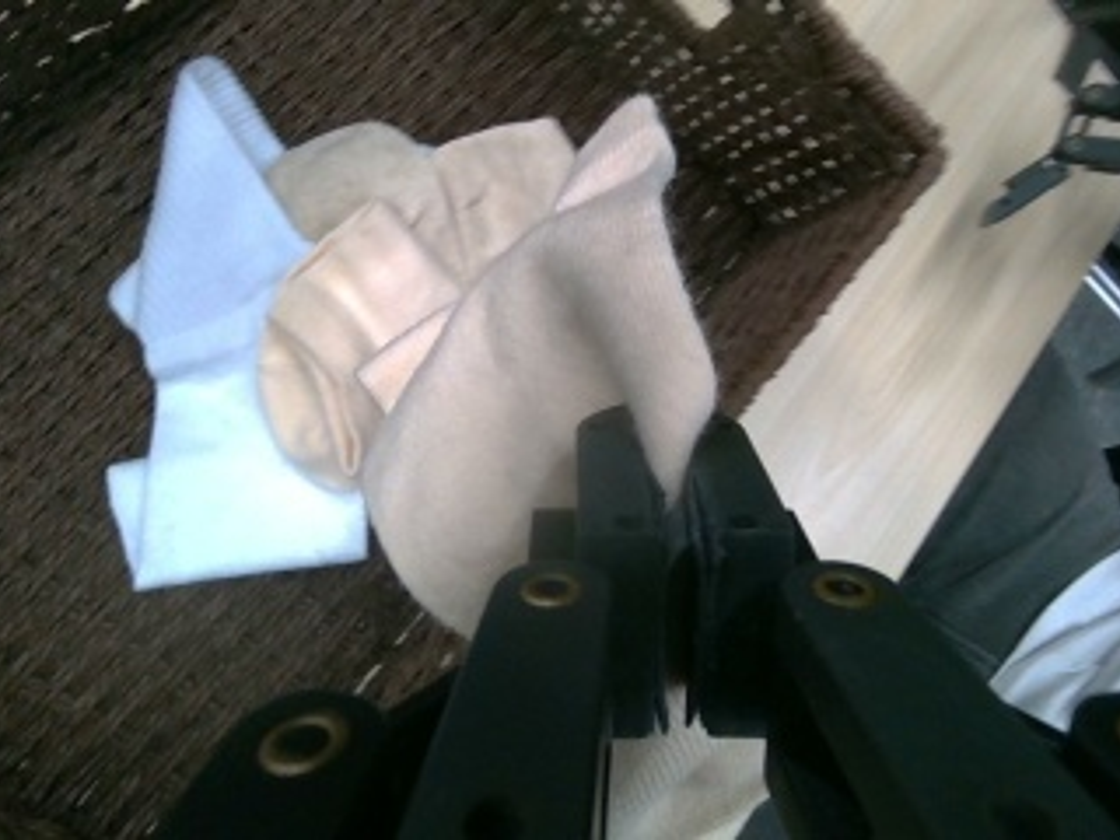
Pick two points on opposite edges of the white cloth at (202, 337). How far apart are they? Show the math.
True size ≈ 15.5 cm
Edges: (164, 149), (251, 571)
Size in pixels = √((251 - 164)² + (571 - 149)²) = 431 px
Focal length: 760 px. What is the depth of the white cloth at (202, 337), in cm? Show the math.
Depth = focal length · true size / size in pixels = 760 · 15.5 / 431 = 27.3 cm
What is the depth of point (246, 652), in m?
0.290
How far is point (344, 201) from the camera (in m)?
0.285
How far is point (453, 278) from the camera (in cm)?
29.9
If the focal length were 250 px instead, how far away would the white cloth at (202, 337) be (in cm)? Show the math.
Depth = focal length · true size / size in pixels = 250 · 15.5 / 431 = 9.0 cm
